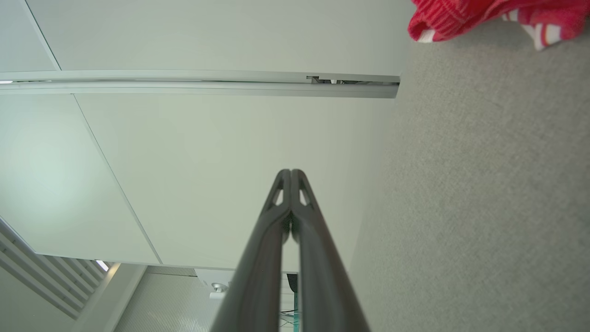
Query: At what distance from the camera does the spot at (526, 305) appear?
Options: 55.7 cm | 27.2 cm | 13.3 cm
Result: 13.3 cm
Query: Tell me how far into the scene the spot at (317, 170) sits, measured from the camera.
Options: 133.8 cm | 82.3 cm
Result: 82.3 cm
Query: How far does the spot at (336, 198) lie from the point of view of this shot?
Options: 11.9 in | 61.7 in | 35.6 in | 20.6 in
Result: 35.6 in
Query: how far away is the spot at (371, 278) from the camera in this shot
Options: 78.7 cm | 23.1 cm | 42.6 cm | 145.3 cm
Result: 42.6 cm
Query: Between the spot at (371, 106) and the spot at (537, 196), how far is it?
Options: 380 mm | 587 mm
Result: 587 mm
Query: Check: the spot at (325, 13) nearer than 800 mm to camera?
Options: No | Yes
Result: Yes
